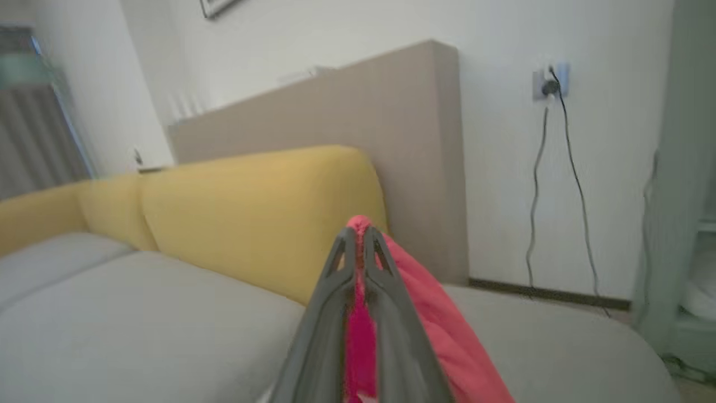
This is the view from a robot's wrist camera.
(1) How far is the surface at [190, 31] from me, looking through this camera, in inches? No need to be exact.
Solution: 57 inches
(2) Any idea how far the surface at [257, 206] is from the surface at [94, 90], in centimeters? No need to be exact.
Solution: 214 centimeters
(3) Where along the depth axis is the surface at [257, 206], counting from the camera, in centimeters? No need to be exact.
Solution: 75 centimeters
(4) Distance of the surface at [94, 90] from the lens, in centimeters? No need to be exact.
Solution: 185 centimeters
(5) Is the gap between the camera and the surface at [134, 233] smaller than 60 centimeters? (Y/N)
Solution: N
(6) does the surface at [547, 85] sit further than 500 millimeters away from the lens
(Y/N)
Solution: Y
